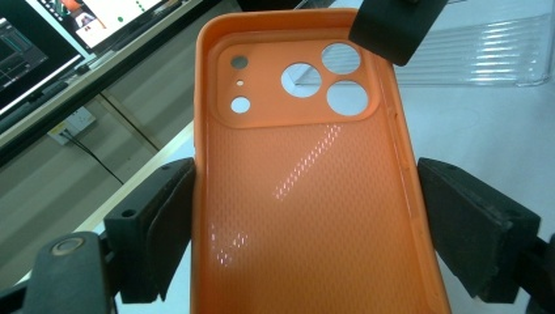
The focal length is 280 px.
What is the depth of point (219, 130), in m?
0.096
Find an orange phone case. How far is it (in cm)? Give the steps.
Position in the image: (313, 244)
Endpoints: (197, 162), (413, 160)
Size in pixels = √((413 − 197)² + (162 − 160)²) = 216 px
True size ≈ 6.7 cm
Depth = focal length × true size / size in pixels = 280 × 6.7 / 216 = 8.7 cm
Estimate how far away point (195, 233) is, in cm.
8.2
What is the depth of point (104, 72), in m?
1.229
